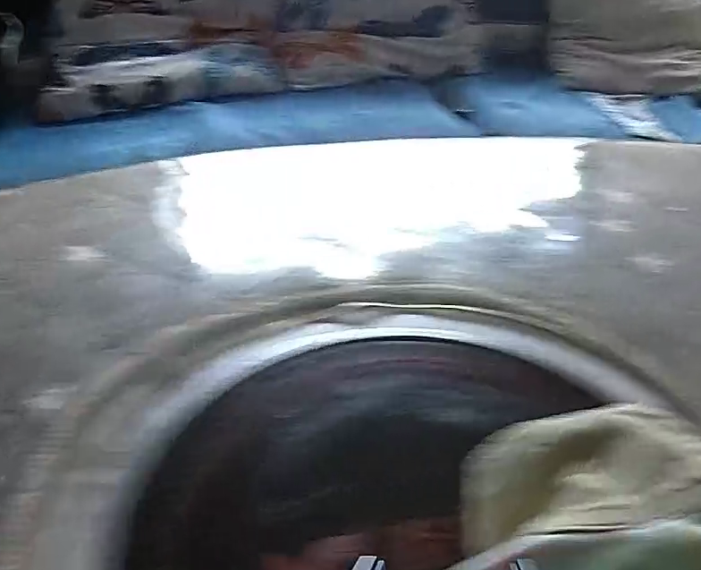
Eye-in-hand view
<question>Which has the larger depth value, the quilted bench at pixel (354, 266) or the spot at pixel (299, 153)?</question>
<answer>the spot at pixel (299, 153)</answer>
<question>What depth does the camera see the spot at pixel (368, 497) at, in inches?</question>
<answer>9.4 in</answer>
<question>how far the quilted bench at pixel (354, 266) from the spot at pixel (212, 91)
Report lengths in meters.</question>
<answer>1.305 m</answer>
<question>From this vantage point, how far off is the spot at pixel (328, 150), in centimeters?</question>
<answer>49.3 cm</answer>
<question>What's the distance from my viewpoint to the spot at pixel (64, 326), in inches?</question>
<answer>12.6 in</answer>
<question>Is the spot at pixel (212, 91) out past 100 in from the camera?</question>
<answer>no</answer>
